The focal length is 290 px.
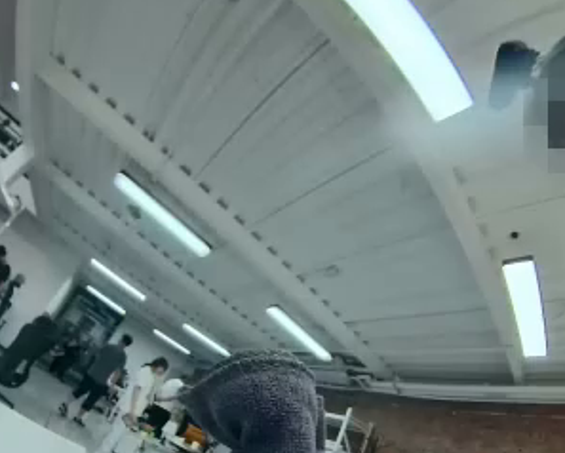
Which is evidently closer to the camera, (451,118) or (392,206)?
(451,118)

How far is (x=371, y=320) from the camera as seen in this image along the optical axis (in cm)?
341.3

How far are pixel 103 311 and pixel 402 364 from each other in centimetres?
550.5

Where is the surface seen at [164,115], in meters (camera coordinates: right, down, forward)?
(-1.012, -1.017, 2.485)

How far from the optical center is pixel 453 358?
3.164 metres

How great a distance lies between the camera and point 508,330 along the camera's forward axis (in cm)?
223.9

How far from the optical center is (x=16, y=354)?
6.722 feet

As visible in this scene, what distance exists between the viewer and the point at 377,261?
106.30 inches

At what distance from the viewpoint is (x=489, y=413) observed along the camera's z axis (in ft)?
8.753

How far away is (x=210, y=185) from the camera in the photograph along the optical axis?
2933 millimetres

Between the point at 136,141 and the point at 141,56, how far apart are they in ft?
2.754

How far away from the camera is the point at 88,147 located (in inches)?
127.39

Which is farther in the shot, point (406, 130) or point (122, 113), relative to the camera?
point (122, 113)

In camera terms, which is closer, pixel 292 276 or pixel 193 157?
pixel 193 157

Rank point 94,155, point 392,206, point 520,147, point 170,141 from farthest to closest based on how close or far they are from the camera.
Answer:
point 94,155, point 170,141, point 392,206, point 520,147

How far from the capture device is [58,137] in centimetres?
332.2

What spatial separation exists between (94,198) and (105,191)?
17.98 inches

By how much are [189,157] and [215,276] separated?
2.181 metres

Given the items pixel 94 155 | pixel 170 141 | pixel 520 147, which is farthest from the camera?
pixel 94 155

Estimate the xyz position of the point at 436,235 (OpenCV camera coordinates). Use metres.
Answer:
(1.232, 0.023, 2.205)

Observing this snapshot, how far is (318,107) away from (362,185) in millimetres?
659

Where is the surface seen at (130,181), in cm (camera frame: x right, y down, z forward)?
(-149.3, -50.1, 274.5)

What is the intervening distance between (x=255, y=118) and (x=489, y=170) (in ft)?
5.354
